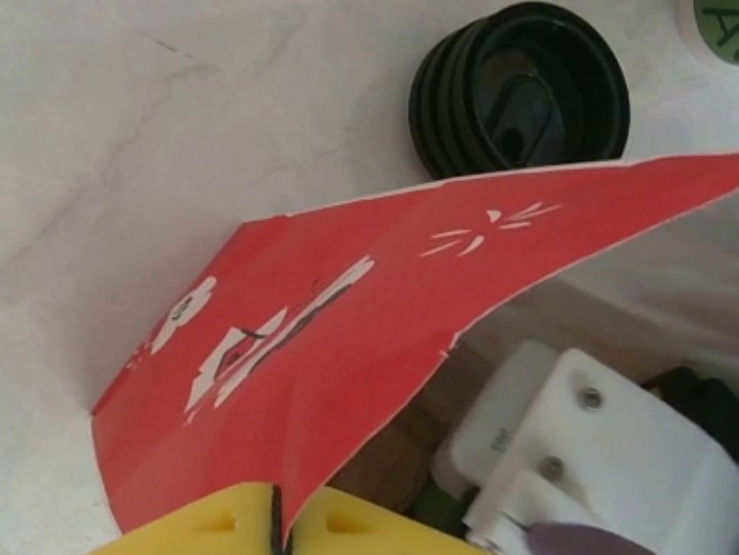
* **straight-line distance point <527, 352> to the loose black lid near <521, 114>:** 191 mm
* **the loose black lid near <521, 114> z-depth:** 352 mm
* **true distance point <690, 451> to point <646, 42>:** 334 mm
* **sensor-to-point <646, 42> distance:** 449 mm
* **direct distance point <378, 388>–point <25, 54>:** 271 mm
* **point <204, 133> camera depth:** 329 mm
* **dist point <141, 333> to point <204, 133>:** 93 mm
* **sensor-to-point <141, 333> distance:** 315 mm
